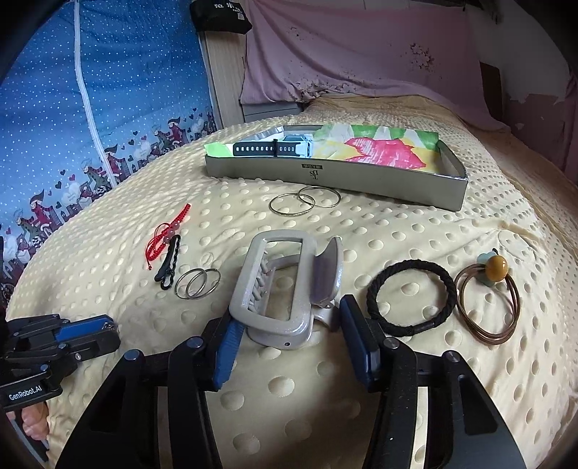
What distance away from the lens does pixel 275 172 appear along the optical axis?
25.3 centimetres

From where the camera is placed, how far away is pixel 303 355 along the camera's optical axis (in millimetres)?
95

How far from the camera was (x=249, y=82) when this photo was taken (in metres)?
1.241

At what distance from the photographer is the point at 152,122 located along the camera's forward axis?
2.511ft

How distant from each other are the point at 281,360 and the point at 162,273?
0.123m

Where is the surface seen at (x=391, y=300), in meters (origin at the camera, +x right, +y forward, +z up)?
(0.057, 0.114, -0.033)

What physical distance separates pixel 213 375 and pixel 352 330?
6.0cm

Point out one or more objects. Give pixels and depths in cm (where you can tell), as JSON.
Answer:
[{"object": "cream dotted blanket", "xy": [397, 231], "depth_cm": 15.7}, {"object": "watch", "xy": [275, 149], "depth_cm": 24.6}, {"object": "black clip", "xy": [169, 263], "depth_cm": 16.6}, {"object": "bead", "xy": [496, 268]}, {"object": "black hair tie", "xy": [412, 298]}, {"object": "red cord", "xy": [164, 235]}]

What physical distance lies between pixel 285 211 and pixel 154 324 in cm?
14.7

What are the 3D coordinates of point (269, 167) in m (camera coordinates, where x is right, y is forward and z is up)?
(-0.025, 0.251, 0.089)

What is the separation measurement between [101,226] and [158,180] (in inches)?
5.68

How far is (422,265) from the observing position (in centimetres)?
12.6

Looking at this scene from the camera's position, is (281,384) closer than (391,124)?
Yes

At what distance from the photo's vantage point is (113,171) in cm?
66.4

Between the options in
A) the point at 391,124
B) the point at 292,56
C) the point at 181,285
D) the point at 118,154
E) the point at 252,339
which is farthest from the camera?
the point at 292,56

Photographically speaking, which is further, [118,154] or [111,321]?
[118,154]

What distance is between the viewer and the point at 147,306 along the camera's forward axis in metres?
0.135

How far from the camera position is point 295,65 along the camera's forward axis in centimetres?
114.9
